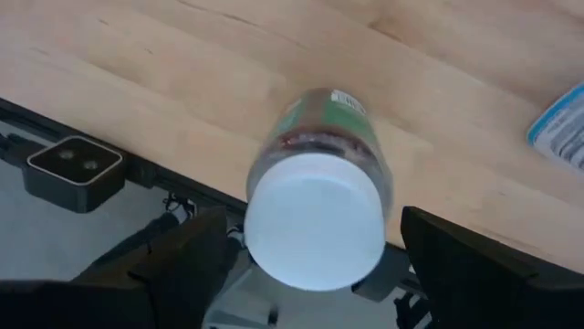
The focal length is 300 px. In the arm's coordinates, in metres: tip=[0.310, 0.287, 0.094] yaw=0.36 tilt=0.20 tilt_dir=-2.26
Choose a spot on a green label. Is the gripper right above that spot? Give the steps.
Green label: at (348, 117)
Where the gripper would land: (317, 216)
Gap right in the picture ≈ 0.009 m
Gap up in the picture ≈ 0.026 m
Picture right, in the arm's axes = (cos(yaw), sin(yaw)) = (cos(0.36), sin(0.36)) = (0.936, 0.352)
Picture up, in the arm's axes = (-sin(yaw), cos(yaw)) = (-0.352, 0.936)
Move = gap right × picture right + gap up × picture up = 0.009 × (0.936, 0.352) + 0.026 × (-0.352, 0.936) = (-0.001, 0.028) m
Goal = tip + move = (0.310, 0.287) + (-0.001, 0.028) = (0.309, 0.315) m
Length of the move = √((-0.001)² + 0.028²) = 0.028 m
Lined up (within 0.02 m)? 0.028 ≥ 0.02, so no
